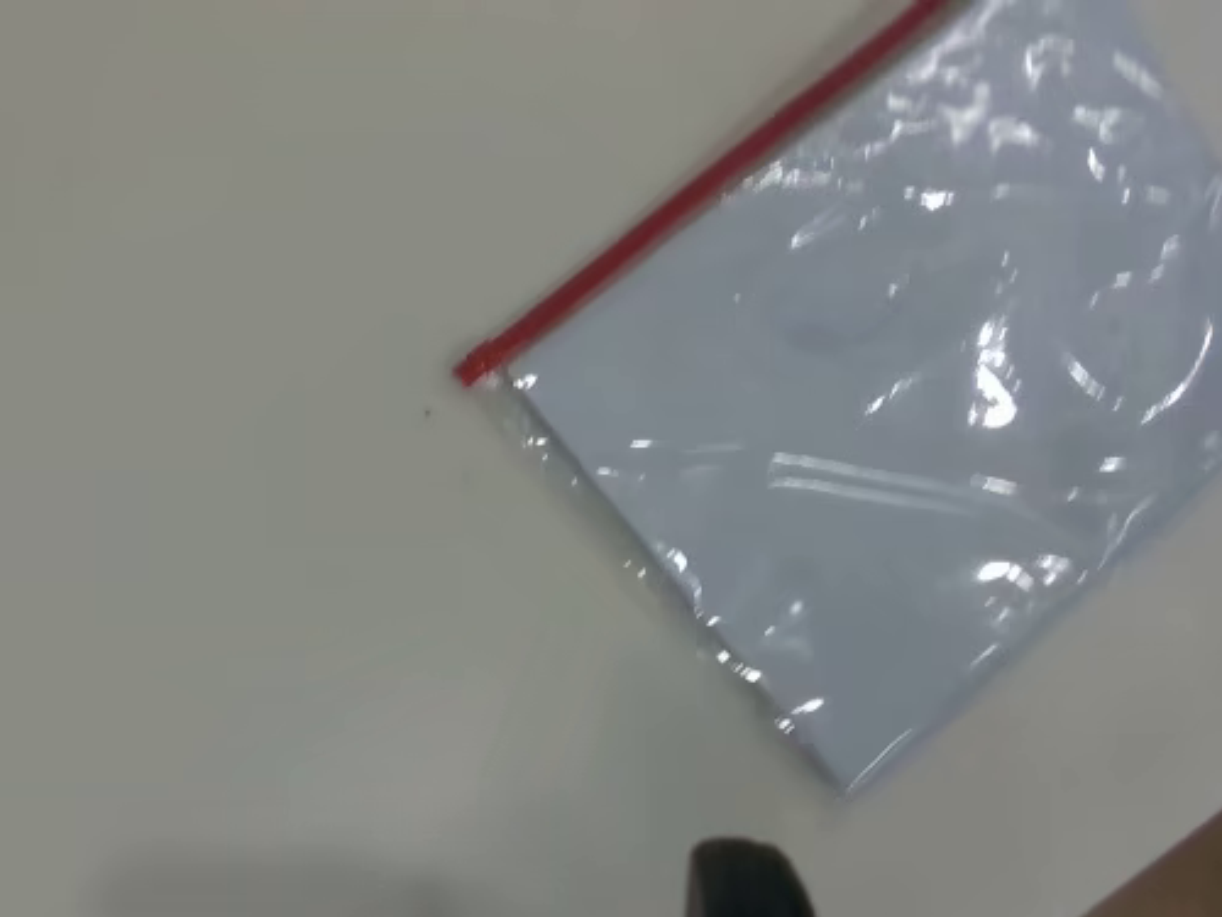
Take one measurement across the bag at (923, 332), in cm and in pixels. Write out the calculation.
Physical span ≈ 22.8 cm
Edge pixels: (750, 142), (1124, 553)
Apparent span = √((1124 - 750)² + (553 - 142)²) = 556 px
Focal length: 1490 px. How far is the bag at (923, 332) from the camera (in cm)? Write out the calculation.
Depth = focal length × physical span / apparent span = 1490 × 22.8 / 556 = 61.1 cm
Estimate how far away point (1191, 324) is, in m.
0.639
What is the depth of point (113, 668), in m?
0.576
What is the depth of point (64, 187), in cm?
60.6
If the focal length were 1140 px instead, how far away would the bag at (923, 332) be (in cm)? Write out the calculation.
Depth = focal length × physical span / apparent span = 1140 × 22.8 / 556 = 46.7 cm
